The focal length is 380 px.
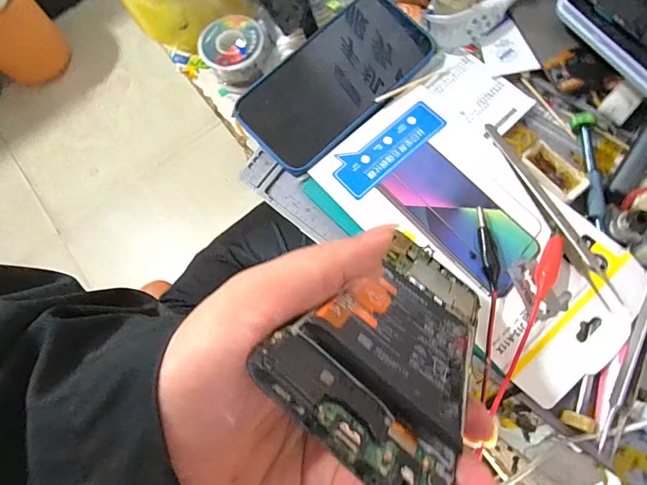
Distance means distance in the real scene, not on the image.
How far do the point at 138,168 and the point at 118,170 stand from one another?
6.1 centimetres

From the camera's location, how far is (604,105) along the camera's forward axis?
0.282m

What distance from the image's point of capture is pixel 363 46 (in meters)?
0.319

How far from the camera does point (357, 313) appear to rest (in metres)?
0.145

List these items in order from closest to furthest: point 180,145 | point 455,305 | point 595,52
point 455,305
point 595,52
point 180,145

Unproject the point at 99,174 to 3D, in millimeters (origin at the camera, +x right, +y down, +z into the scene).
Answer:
(-667, -205, 1200)

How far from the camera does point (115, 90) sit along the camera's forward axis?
129.5cm

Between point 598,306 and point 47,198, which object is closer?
point 598,306

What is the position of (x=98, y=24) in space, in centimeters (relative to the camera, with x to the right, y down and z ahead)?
(-73.7, -72.0, 132.0)

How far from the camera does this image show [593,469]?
0.754 ft

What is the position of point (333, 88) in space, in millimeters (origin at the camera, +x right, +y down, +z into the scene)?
(9, -125, 312)

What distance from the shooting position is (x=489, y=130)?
0.293 metres

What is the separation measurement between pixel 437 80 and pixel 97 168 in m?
1.181

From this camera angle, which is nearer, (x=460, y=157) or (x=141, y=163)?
(x=460, y=157)

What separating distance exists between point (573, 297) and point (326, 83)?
0.799 feet

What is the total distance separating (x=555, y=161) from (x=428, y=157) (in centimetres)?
9.4

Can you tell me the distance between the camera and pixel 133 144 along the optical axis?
121.3 cm

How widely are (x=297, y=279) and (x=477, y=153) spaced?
21.7 centimetres

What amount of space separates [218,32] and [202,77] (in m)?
0.043

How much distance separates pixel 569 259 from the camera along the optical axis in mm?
251

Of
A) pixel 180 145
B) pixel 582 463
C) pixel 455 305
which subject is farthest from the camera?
pixel 180 145

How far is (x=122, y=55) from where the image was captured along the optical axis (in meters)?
1.317

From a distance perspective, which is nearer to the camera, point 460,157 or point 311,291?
point 311,291
